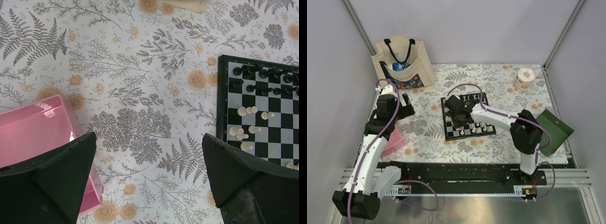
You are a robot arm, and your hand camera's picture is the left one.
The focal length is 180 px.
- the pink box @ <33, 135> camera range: 30.4 centimetres
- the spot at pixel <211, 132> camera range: 36.9 centimetres
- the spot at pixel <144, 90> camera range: 35.0 centimetres
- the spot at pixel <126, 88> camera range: 34.4 centimetres
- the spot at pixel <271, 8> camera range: 42.5 centimetres
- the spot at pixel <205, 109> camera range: 37.1 centimetres
